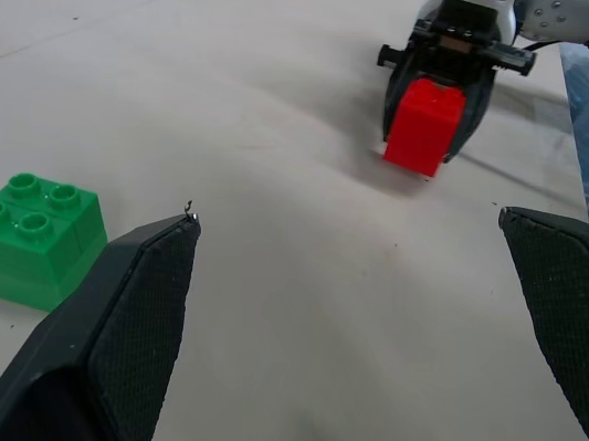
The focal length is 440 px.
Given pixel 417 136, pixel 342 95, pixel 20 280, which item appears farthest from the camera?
pixel 342 95

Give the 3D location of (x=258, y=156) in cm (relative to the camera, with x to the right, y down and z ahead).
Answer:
(-2.2, -4.0, 27.1)

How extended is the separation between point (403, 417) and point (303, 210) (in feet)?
0.384

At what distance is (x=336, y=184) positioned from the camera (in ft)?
0.858

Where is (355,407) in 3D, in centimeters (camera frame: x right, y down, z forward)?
(2.3, 7.0, 16.3)

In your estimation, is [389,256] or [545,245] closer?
[545,245]

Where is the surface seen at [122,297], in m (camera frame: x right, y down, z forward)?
(-0.025, 0.011, 0.066)

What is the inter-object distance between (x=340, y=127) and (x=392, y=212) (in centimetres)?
8.8

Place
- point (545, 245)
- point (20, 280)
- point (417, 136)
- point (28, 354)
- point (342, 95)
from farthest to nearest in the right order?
point (342, 95) > point (417, 136) > point (20, 280) > point (545, 245) > point (28, 354)

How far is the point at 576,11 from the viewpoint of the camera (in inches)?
12.15

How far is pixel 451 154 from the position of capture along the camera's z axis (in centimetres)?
25.0

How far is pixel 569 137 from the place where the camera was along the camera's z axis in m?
0.353

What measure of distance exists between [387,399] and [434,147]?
140 millimetres

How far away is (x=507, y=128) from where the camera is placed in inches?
13.71

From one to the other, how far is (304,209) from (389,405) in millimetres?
112

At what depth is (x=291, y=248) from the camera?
21.9cm

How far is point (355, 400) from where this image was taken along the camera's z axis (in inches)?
6.50

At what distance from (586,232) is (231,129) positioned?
0.785 feet

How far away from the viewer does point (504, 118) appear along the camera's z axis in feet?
1.178

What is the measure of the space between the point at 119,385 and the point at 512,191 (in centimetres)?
27.8

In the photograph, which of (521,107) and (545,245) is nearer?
(545,245)

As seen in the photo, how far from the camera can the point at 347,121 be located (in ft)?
1.031

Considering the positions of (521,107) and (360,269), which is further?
(521,107)
